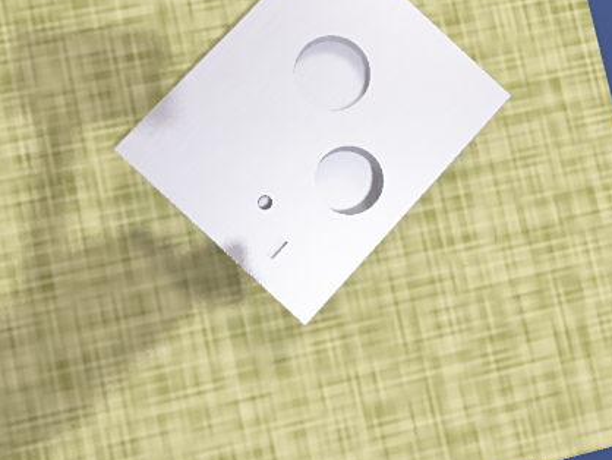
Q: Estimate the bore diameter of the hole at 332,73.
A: 0.040 metres
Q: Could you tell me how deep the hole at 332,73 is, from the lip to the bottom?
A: 0.010 metres
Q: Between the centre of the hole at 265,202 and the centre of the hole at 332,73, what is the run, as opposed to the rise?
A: 0.076 metres
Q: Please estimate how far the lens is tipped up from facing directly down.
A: 2 degrees
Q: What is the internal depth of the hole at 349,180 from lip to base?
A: 0.020 metres
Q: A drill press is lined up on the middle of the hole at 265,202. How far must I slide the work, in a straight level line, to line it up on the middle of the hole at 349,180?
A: 0.045 metres
